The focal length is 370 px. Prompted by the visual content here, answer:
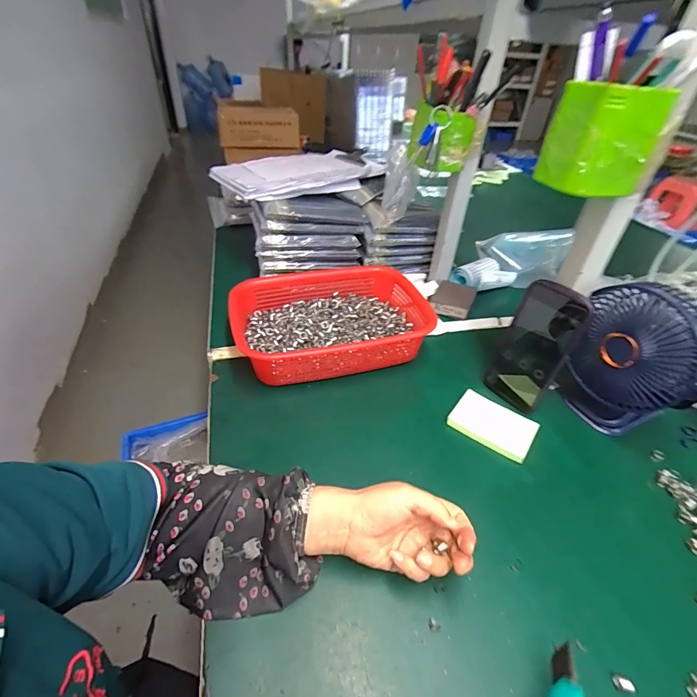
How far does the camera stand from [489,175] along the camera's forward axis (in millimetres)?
1614

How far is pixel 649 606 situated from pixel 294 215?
2.242 ft

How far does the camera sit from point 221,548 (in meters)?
0.311

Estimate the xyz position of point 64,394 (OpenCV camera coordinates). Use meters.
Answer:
(-1.294, 0.210, 1.706)

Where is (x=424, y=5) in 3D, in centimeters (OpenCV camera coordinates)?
(15.4, -69.2, 75.4)

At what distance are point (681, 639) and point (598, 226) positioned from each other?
386 millimetres

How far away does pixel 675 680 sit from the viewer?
0.298 metres

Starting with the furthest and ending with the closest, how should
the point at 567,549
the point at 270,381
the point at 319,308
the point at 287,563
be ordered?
the point at 319,308, the point at 270,381, the point at 567,549, the point at 287,563

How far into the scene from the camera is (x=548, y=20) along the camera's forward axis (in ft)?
1.749

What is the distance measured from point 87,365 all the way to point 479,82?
6.397 feet

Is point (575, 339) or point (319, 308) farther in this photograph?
point (319, 308)

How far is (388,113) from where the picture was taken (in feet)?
5.391

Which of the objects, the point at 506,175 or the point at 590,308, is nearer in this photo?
the point at 590,308

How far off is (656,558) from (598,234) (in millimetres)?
333

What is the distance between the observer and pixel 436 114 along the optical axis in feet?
1.756

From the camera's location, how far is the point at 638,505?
1.349 feet

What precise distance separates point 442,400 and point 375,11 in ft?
3.558

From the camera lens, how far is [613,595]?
34.5 cm

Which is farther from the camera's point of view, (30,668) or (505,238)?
(505,238)

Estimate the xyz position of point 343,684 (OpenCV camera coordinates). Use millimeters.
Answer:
(-4, 256, 285)

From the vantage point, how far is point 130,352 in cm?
208.5

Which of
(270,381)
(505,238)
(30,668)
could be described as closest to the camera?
(30,668)

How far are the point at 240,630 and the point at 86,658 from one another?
0.108 m
